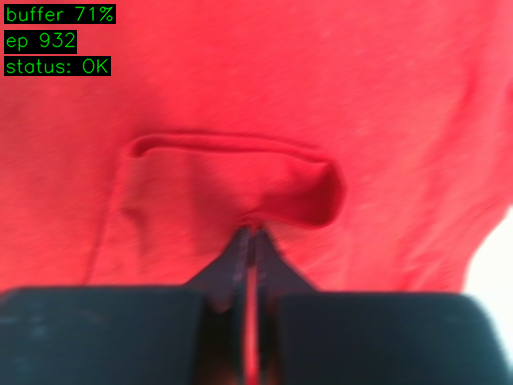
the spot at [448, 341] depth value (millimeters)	31
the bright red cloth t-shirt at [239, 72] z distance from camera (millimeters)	123
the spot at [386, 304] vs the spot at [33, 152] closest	spot at [386, 304]
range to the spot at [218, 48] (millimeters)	118
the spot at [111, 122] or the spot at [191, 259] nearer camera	spot at [111, 122]
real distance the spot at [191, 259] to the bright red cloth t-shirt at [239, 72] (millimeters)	77
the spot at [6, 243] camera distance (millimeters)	123
